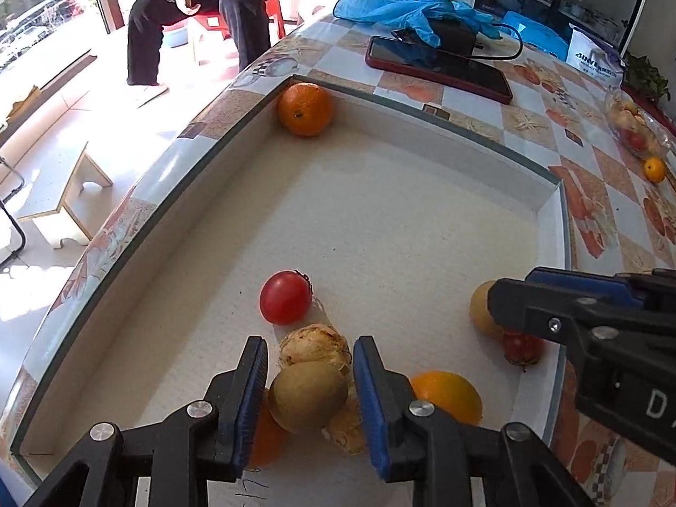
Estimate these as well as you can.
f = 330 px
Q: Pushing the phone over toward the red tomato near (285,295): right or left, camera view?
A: Left
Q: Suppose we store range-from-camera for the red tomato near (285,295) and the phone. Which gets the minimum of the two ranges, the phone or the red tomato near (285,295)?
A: The red tomato
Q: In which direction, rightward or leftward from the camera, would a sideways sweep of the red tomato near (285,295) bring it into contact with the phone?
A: Rightward
